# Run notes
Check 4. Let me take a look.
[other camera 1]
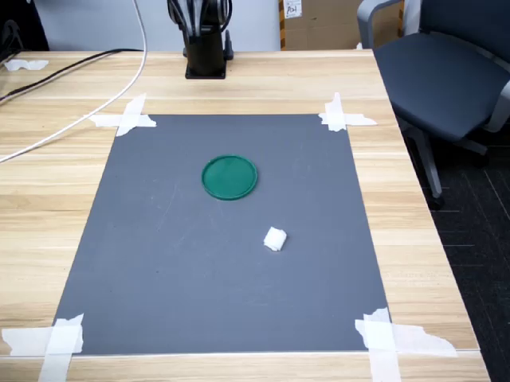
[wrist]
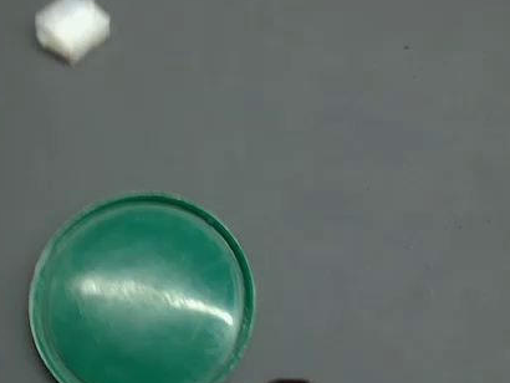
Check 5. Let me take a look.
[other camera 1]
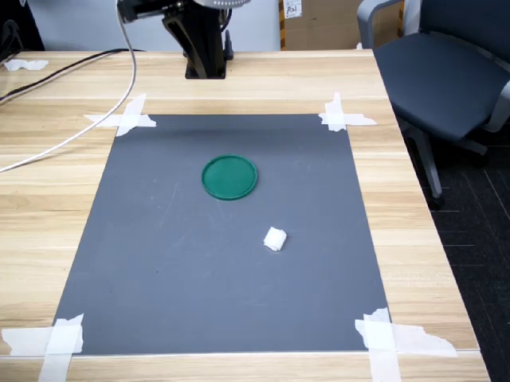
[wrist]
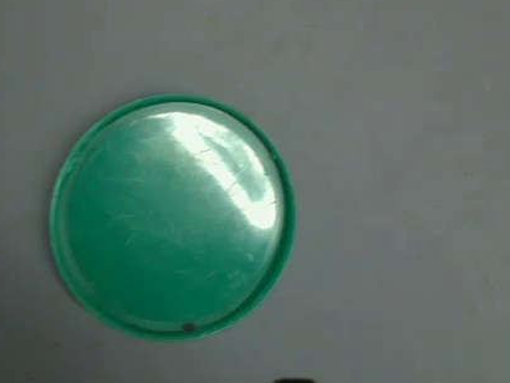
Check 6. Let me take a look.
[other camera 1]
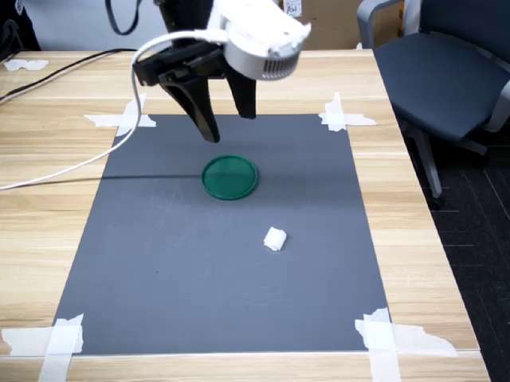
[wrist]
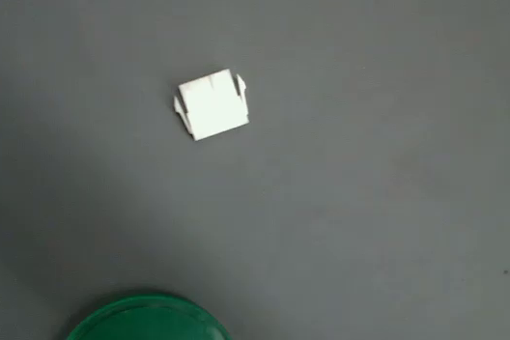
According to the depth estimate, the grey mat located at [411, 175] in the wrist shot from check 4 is thirty-five centimetres from the camera.
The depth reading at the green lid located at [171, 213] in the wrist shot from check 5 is twenty-eight centimetres.
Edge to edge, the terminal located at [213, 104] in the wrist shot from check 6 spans three centimetres.
